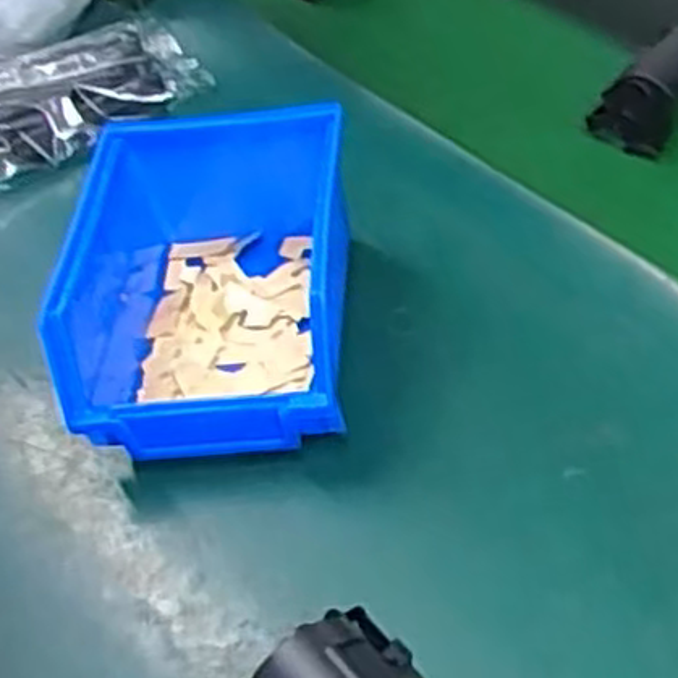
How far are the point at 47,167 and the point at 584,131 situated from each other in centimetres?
28.3

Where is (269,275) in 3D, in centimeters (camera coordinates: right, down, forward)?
(-3.1, -2.9, 50.8)

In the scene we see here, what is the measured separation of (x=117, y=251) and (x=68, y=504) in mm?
128

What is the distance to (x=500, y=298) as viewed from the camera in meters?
0.482

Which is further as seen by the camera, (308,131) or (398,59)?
(398,59)

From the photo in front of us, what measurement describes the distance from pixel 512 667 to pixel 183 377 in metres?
0.192

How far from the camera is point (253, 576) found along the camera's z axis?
42.2cm

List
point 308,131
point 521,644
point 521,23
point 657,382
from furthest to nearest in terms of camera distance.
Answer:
point 521,23, point 308,131, point 657,382, point 521,644

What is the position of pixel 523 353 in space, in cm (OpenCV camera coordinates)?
(7.9, 0.6, 45.8)

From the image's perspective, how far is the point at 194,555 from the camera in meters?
0.436

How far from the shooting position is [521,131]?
1.878 feet

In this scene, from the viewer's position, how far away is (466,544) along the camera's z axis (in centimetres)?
41.1

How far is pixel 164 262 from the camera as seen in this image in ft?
1.747

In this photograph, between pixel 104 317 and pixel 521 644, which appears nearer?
pixel 521 644

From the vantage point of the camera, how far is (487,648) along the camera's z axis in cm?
38.2

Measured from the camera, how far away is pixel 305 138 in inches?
19.03

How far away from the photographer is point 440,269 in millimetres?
506

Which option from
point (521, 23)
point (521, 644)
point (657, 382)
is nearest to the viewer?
point (521, 644)

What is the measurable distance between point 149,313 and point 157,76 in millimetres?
175

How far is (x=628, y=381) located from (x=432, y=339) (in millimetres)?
90

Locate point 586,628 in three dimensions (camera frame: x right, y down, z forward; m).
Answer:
(0.088, 0.104, 0.379)

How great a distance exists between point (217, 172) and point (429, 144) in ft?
0.404
